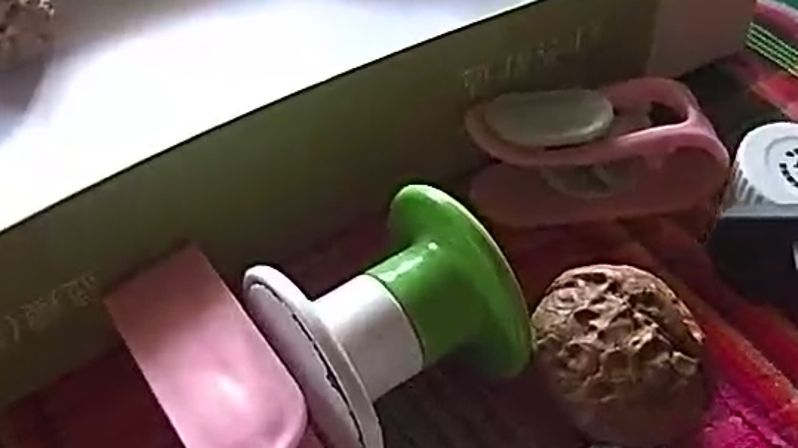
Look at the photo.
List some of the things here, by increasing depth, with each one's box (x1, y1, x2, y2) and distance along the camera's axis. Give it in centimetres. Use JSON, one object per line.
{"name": "brown walnut", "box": [532, 263, 711, 448], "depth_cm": 12.7}
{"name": "pink plastic object", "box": [465, 77, 731, 229], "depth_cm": 16.1}

